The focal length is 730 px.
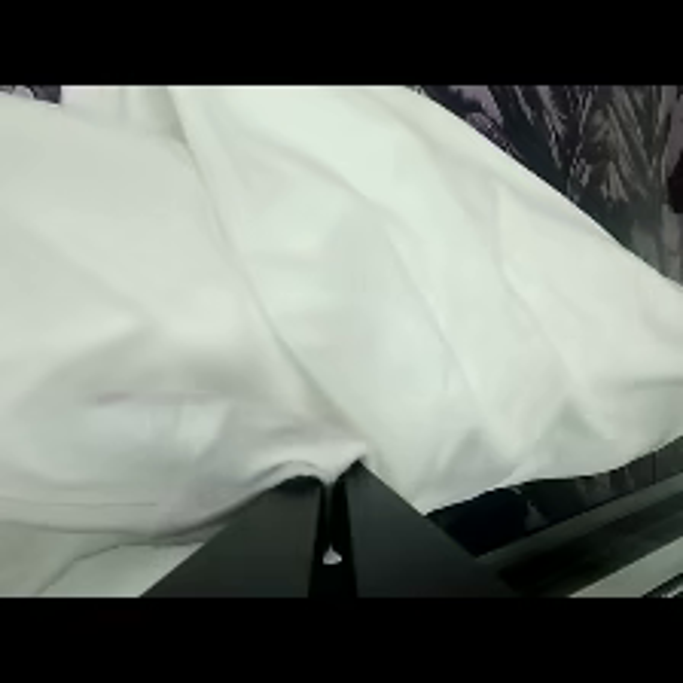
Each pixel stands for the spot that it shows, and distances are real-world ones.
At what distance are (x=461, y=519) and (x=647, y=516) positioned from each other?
16.9cm

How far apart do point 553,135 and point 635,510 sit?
242mm

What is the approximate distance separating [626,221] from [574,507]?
18.8cm

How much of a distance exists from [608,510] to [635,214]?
0.633ft

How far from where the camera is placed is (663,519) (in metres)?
0.480

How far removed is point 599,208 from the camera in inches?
17.89

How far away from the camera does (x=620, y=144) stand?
467 millimetres

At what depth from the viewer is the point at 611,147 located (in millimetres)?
461

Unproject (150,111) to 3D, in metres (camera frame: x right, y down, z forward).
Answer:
(-0.062, -0.089, 0.266)

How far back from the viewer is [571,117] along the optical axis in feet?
1.429

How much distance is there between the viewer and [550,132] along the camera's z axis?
1.391 ft

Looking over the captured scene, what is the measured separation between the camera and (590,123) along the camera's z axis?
44.7 centimetres

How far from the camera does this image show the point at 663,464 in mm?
496

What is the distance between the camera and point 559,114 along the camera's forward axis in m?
0.429

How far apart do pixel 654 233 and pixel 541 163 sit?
12.6 centimetres

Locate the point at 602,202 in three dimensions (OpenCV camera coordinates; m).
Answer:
(0.176, -0.095, 0.457)

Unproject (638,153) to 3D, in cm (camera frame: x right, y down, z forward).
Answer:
(21.0, -13.2, 48.0)

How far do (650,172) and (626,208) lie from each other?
0.039 meters
